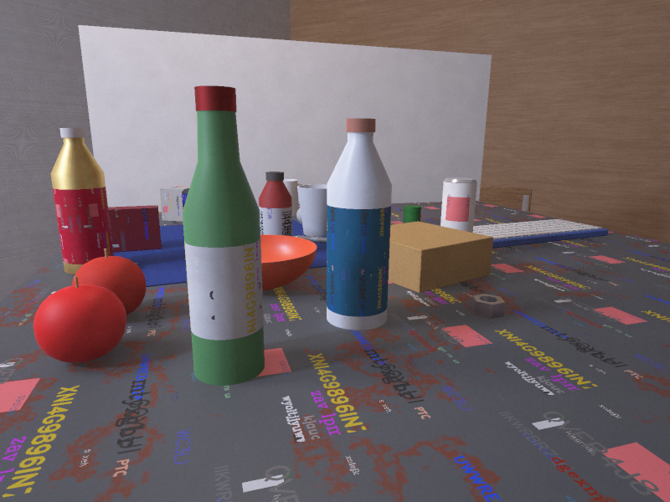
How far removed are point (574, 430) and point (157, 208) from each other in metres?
0.698

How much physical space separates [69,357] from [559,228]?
35.52 inches

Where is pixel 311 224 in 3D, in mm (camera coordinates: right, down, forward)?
(-48, -53, 906)

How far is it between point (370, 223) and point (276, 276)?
0.158m

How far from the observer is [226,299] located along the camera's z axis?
1.133 ft

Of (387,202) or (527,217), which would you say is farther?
(527,217)

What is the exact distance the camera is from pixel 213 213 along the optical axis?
329 mm

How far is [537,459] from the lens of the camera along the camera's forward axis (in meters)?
0.281

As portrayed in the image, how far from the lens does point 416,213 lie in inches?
41.10

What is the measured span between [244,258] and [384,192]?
169mm

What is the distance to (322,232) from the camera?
2.988 feet

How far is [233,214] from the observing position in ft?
1.093

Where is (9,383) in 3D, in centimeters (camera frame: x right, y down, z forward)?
(-26.4, 10.8, 36.3)

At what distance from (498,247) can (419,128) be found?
65.8cm

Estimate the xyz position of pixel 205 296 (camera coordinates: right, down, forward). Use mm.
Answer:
(-100, 35, 345)

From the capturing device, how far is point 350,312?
1.530ft

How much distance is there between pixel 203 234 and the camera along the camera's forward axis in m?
0.333

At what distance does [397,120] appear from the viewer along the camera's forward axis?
135.5 centimetres

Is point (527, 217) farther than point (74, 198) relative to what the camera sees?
Yes

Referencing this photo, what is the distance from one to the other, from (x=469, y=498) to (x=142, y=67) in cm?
120.1

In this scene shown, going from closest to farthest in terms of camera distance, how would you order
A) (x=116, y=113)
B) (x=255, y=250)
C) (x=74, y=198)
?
(x=255, y=250), (x=74, y=198), (x=116, y=113)

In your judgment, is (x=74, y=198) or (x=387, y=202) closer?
(x=387, y=202)

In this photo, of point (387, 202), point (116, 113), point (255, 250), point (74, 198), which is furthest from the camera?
point (116, 113)
